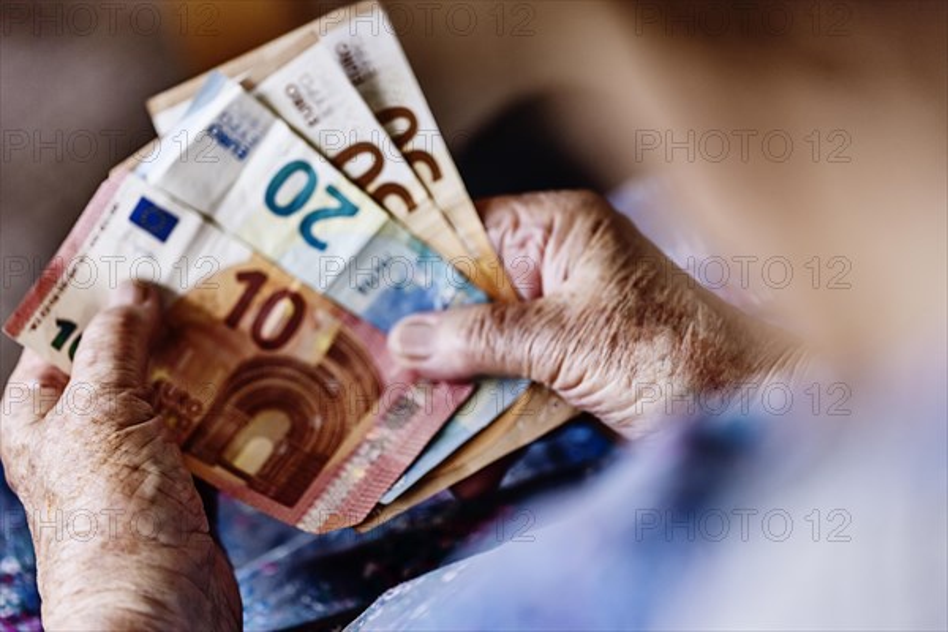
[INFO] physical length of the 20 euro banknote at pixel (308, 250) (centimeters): 13.2
